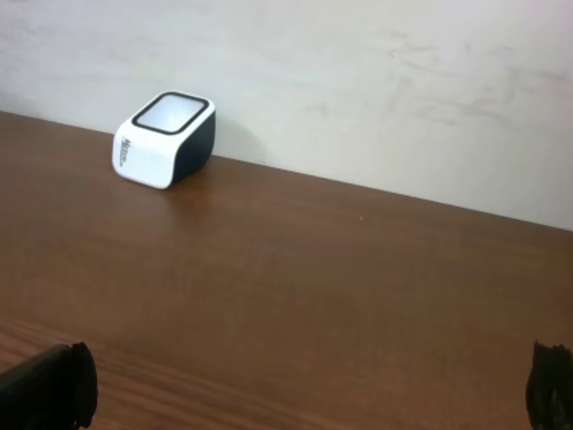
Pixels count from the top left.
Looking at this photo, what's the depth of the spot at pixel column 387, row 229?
52.9 cm
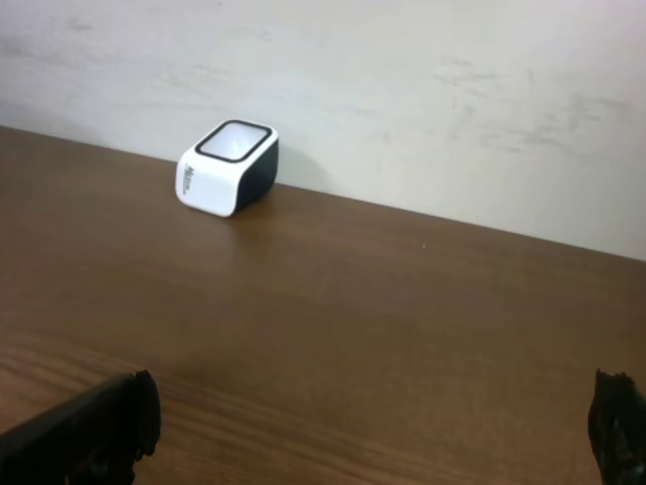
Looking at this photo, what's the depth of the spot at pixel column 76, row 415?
7.7 cm
